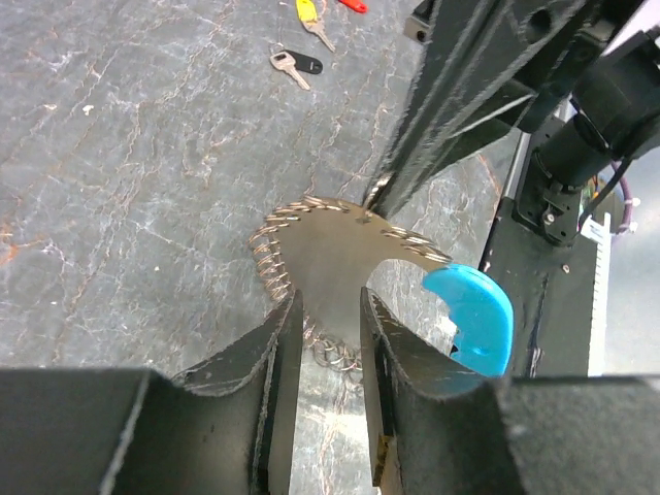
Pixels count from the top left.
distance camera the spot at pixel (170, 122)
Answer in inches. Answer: 13.4 in
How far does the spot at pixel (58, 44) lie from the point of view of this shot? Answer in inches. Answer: 13.6 in
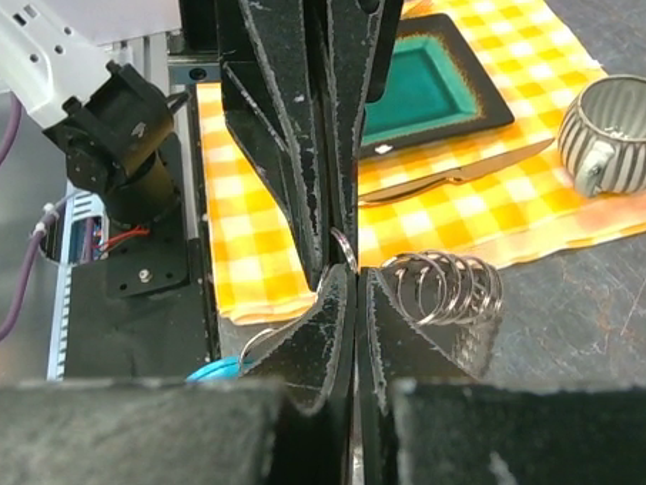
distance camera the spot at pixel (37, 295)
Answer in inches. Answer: 20.3 in
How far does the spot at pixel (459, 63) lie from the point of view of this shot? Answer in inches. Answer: 23.7 in
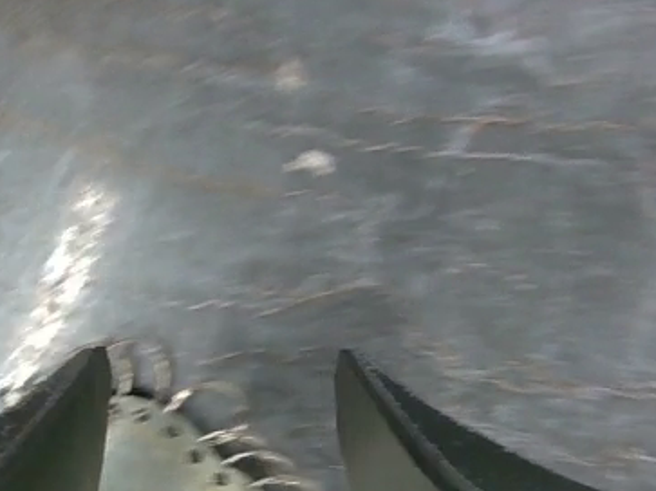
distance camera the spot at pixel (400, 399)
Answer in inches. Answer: 4.5 in
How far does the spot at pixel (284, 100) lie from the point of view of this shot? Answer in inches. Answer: 7.9 in
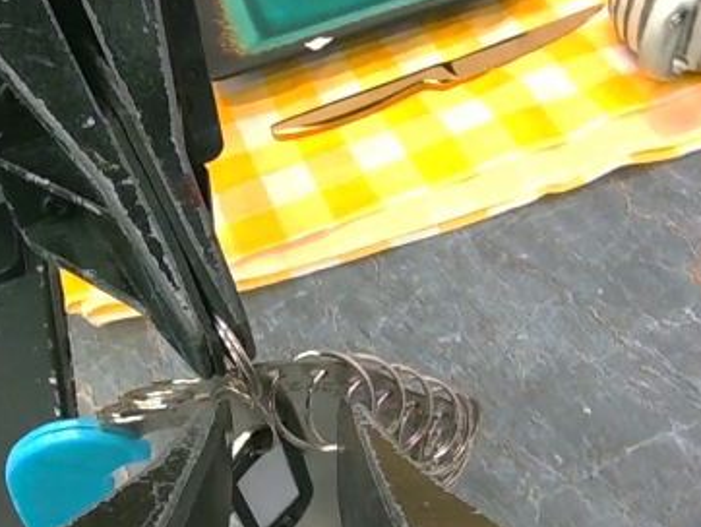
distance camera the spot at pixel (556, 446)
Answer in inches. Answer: 12.4 in
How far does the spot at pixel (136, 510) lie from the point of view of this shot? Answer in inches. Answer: 3.6 in
